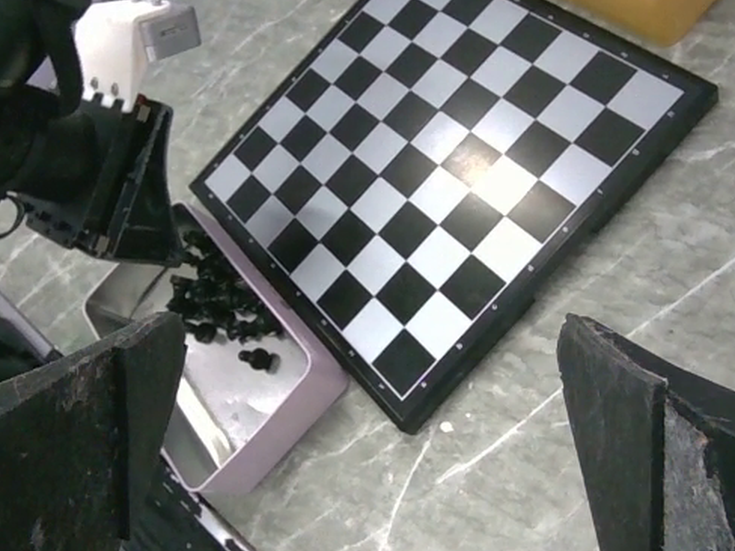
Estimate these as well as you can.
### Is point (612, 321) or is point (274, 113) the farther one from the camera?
Point (274, 113)

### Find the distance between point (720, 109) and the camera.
About 388 mm

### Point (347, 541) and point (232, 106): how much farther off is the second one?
About 174 mm

